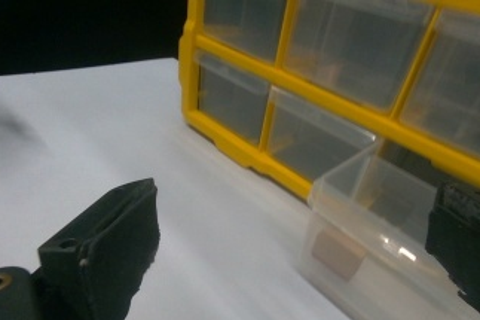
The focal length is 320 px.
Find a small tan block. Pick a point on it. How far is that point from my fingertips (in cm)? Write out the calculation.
Where the fingertips would meet: pixel (285, 197), depth: about 11.2 cm
Small tan block: pixel (339, 252), depth: about 21.2 cm
Forward = object depth - fingertip depth = 21.2 - 11.2 = 10.0 cm
Right of the fingertips: about 4.4 cm
Down from the fingertips: about 4.2 cm
Distance = sqrt(forward^2 + right^2 + down^2) = sqrt(10.0^2 + 4.4^2 + 4.2^2) = 11.7 cm
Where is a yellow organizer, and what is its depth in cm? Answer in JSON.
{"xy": [445, 73], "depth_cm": 22.0}
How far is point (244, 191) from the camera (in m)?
0.347
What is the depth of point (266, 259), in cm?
27.7
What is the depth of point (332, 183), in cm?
21.8
